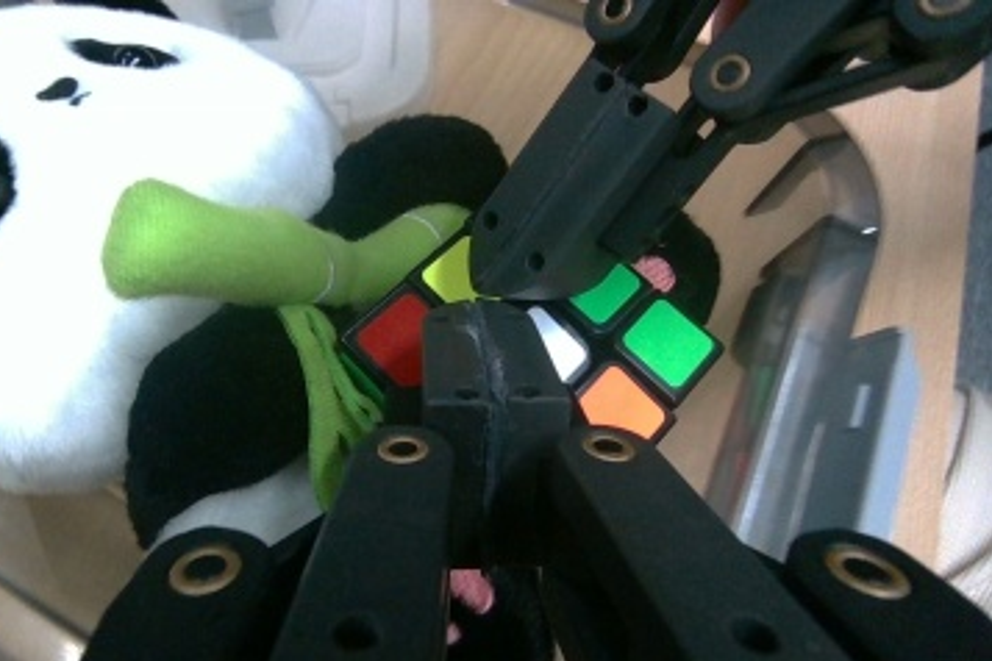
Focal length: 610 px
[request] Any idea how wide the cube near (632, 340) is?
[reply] 13 mm.
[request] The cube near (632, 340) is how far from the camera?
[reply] 102 mm.
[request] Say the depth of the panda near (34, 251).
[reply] 117 mm.
